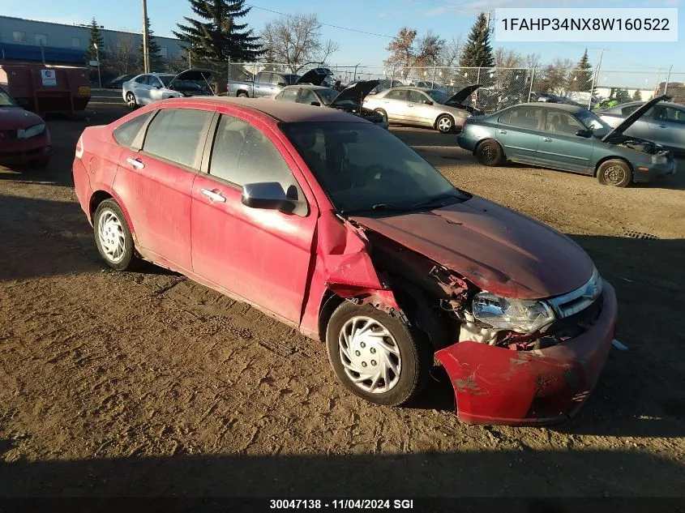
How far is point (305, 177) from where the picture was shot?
332cm

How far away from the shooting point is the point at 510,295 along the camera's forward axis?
268 centimetres

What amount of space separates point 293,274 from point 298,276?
0.04m

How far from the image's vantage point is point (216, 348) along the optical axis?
11.8ft

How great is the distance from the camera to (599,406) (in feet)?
10.4

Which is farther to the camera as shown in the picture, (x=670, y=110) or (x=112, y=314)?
(x=670, y=110)

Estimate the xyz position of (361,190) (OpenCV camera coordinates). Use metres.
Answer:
(0.14, -0.47, 3.53)

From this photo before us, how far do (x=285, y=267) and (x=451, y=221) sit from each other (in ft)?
3.72

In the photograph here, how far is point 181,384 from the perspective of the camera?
10.4 ft

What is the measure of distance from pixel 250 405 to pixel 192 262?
56.0 inches

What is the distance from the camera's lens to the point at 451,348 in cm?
271

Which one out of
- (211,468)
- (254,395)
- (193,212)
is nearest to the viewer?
(211,468)

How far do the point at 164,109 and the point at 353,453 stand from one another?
10.9 ft

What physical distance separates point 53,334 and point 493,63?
5614 cm

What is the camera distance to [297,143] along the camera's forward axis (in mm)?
3520

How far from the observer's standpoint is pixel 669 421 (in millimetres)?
3061

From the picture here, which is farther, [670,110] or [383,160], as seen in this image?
[670,110]

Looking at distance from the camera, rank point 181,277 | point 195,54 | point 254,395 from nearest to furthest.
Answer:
1. point 254,395
2. point 181,277
3. point 195,54

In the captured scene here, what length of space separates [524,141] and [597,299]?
914 centimetres

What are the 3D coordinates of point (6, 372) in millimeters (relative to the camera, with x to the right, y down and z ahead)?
(-2132, 735, 3174)

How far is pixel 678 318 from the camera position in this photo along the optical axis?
4.41 metres

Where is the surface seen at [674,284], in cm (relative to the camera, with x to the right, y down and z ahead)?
(344, 29, 520)

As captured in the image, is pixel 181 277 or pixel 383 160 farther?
pixel 181 277
